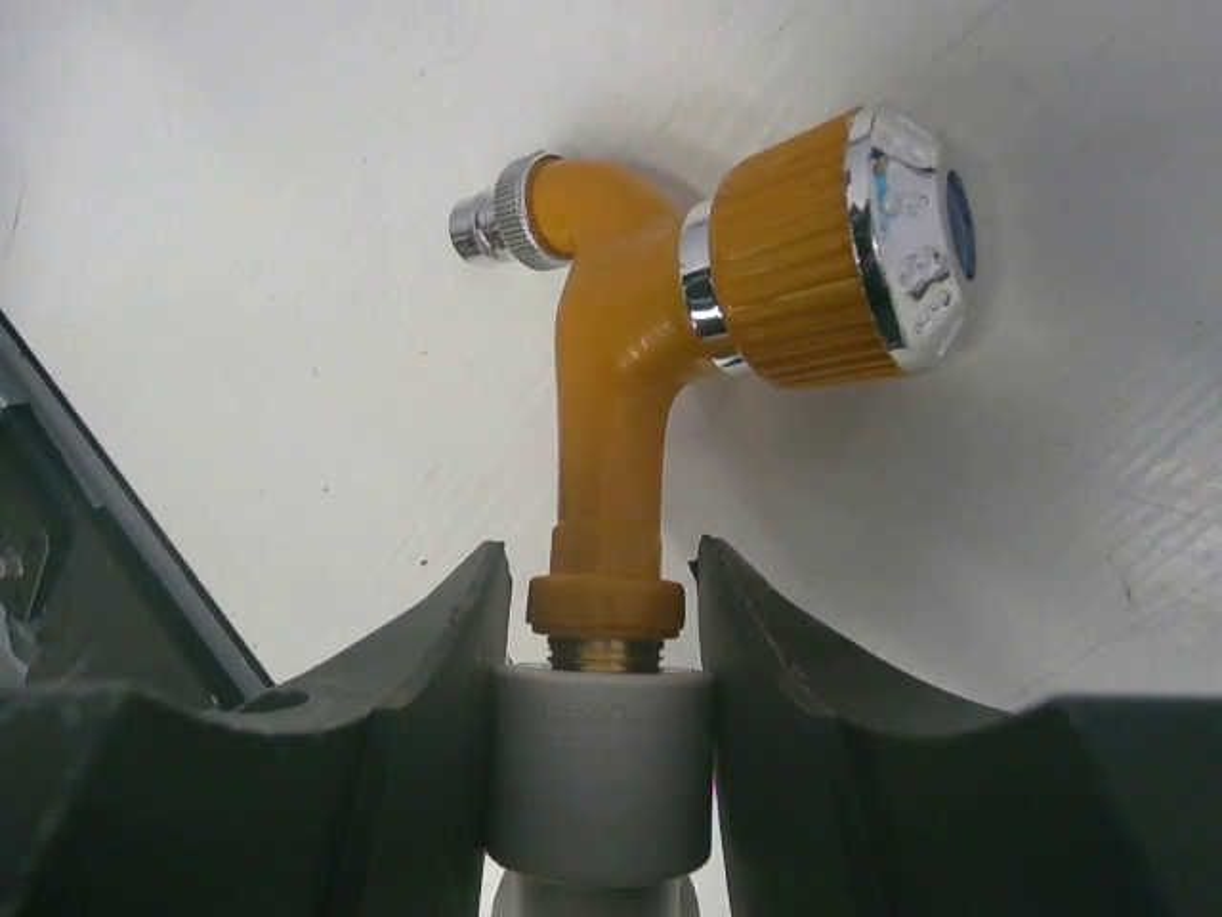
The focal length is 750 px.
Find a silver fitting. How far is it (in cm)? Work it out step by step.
Position in the image: (909, 214)
Edge pixels: (895, 109), (932, 368)
Size in pixels = √((932 - 895)² + (368 - 109)²) = 262 px
True size ≈ 3.7 cm
Distance = focal length · true size / size in pixels = 750 · 3.7 / 262 = 10.6 cm
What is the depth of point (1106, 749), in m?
0.034
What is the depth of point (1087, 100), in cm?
11.5
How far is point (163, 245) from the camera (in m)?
0.242
